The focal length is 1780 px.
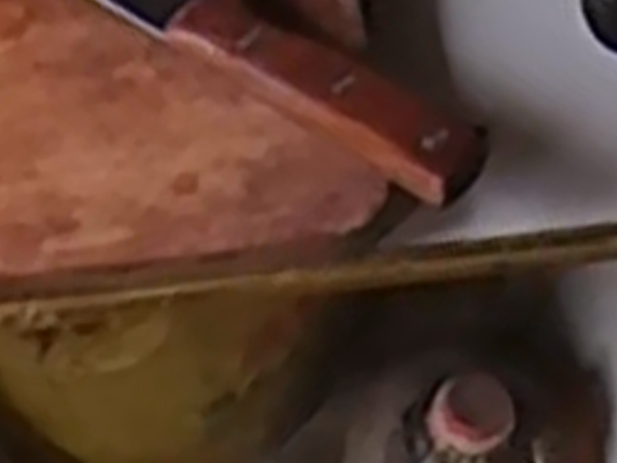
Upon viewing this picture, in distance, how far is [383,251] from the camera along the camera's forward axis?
2.247ft

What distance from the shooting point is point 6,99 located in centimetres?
68.1

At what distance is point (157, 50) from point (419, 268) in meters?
0.13

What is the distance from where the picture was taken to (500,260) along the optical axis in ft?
2.27

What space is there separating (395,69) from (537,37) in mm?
65

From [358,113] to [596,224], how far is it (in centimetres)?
11.1

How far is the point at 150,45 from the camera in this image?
68.5 centimetres

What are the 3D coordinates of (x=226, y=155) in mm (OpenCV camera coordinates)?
(-31, -29, 672)

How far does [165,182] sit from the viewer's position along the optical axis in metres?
0.67

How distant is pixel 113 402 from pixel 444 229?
1.752 feet

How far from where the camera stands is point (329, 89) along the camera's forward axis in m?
0.65

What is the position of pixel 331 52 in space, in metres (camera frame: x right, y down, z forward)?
(0.009, -0.067, 0.673)

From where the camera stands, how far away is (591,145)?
2.339 ft

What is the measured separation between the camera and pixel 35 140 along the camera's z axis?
0.67m

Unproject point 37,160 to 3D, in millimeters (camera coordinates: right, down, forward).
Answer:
(-102, -27, 667)

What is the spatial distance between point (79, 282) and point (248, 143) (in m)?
0.08

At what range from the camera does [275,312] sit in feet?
3.83
